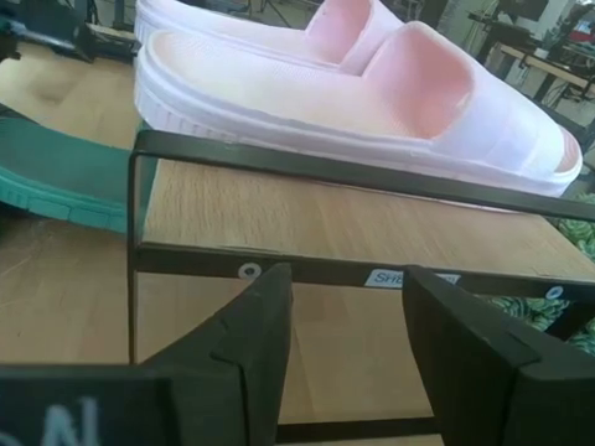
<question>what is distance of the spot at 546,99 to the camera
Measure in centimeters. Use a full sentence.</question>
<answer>The spot at 546,99 appears at a camera distance of 233.4 cm.</answer>
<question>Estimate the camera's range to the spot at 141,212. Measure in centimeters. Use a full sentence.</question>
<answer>The spot at 141,212 appears at a camera distance of 12.0 cm.</answer>
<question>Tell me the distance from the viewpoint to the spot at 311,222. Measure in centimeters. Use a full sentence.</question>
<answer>The spot at 311,222 has a depth from the camera of 14.8 cm.</answer>
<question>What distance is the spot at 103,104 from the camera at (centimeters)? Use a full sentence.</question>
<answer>The photo places the spot at 103,104 at a depth of 52.2 cm.</answer>
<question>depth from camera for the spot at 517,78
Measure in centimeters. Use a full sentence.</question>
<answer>The spot at 517,78 sits 250.7 cm from the camera.</answer>
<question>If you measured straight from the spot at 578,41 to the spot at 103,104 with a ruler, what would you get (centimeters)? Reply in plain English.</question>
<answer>Straight-line distance, the spot at 578,41 to the spot at 103,104: 279.8 cm.</answer>
